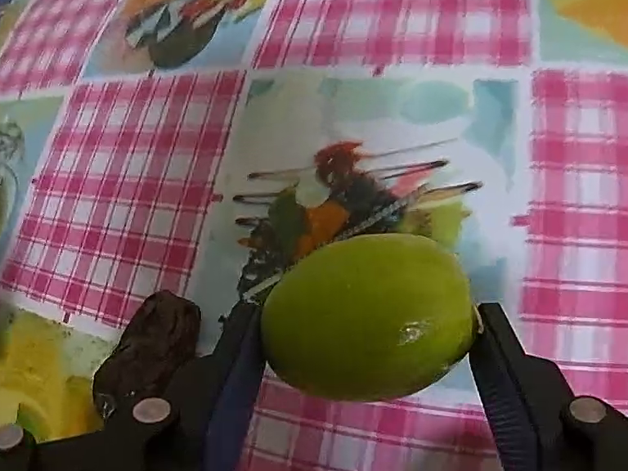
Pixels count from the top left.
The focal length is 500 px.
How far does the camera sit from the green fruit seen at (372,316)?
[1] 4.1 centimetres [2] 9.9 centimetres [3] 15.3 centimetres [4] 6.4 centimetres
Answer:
2
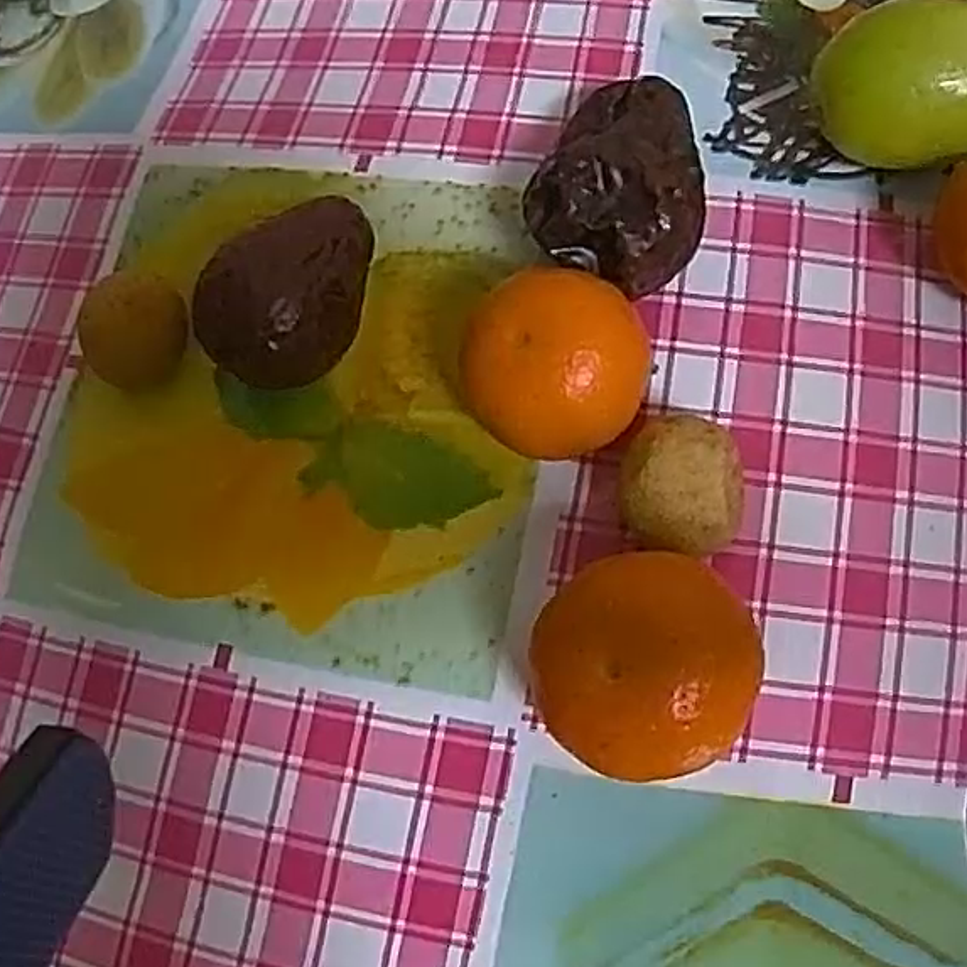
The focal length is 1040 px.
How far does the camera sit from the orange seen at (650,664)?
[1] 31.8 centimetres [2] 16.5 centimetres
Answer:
2
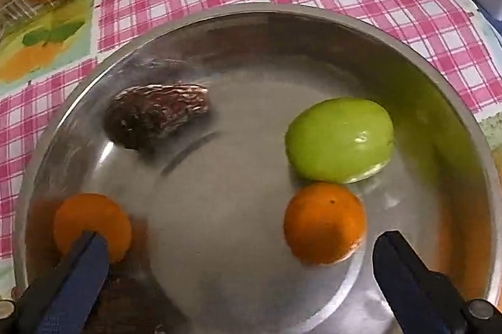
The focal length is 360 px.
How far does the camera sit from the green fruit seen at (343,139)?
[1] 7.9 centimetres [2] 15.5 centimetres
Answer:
2
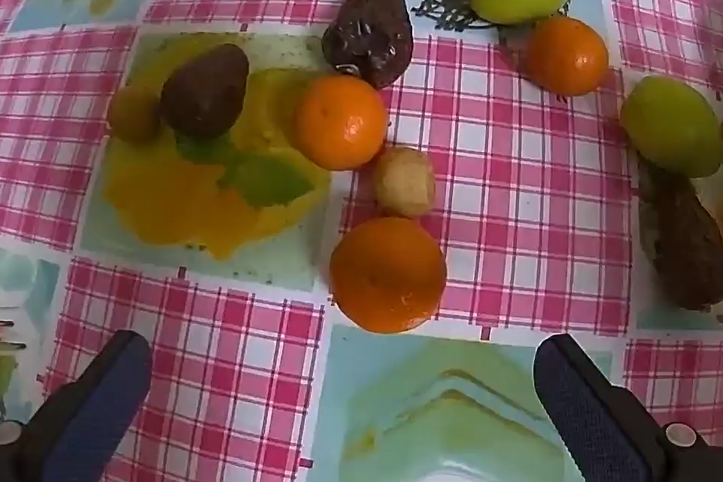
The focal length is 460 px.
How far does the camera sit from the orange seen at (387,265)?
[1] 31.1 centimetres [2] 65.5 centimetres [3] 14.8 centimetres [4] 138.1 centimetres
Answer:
3
